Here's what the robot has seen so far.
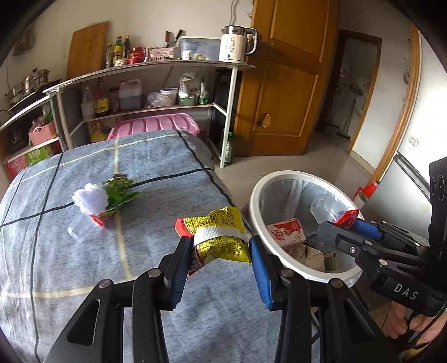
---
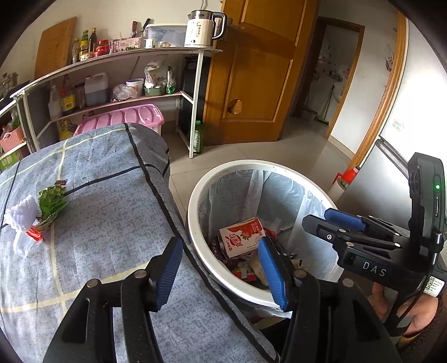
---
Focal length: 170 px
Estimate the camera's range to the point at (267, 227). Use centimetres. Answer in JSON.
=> {"estimate_cm": 37.9}
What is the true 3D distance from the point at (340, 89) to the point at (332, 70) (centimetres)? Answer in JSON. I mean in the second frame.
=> {"estimate_cm": 44.9}
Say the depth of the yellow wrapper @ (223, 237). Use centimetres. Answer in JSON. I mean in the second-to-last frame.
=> {"estimate_cm": 10.9}
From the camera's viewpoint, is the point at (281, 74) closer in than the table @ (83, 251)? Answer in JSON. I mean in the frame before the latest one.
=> {"estimate": false}
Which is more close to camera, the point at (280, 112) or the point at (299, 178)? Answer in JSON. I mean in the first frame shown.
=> {"estimate": "point at (299, 178)"}
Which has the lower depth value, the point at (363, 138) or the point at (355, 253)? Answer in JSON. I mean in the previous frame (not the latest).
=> {"estimate": "point at (355, 253)"}
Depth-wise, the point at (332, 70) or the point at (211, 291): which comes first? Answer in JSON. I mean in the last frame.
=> {"estimate": "point at (211, 291)"}
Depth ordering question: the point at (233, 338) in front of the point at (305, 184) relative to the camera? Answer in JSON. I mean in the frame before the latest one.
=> {"estimate": true}
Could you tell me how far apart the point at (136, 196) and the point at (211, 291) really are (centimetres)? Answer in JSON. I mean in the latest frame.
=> {"estimate_cm": 14.7}
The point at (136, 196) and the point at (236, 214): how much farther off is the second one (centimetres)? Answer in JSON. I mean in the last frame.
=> {"estimate_cm": 13.5}
